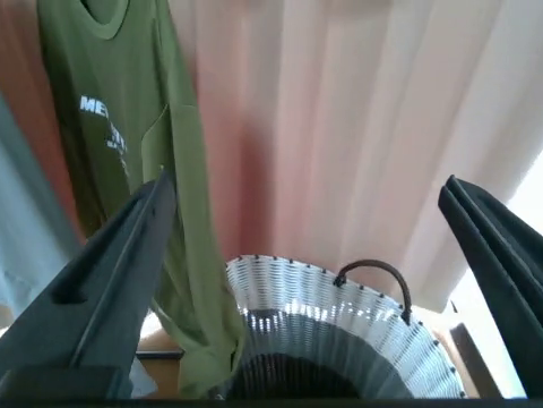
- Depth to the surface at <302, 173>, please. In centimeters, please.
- 82.7 cm, roughly.
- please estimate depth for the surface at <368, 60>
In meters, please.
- I'd estimate 0.670 m.
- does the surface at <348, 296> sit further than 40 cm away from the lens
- yes
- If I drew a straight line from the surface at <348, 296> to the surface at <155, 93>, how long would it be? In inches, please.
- Straight line: 22.0 in.
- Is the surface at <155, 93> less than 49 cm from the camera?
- yes
